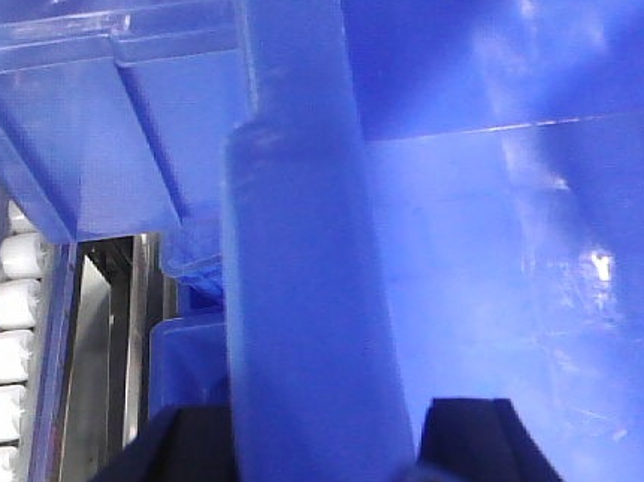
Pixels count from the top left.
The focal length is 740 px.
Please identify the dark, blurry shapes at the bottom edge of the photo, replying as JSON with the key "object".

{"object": "gripper fingers"}

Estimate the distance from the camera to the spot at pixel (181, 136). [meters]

0.385 m.

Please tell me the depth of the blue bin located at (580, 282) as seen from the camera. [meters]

0.290 m.

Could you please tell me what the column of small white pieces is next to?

The column of small white pieces is next to a long metallic strip.

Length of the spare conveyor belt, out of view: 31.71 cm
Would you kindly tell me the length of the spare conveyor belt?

31.71 cm

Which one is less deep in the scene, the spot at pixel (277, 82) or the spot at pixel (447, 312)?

The spot at pixel (277, 82).

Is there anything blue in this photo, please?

Yes, there is.

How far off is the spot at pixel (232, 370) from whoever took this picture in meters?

0.105 m.

